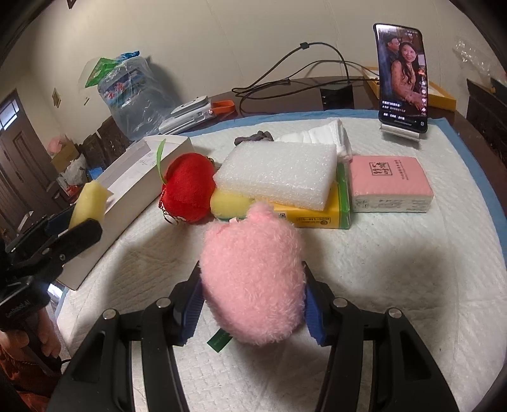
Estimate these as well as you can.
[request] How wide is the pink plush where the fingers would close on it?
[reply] 5.3 centimeters
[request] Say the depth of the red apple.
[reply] 15.8 centimeters
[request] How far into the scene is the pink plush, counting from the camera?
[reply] 8.6 centimeters
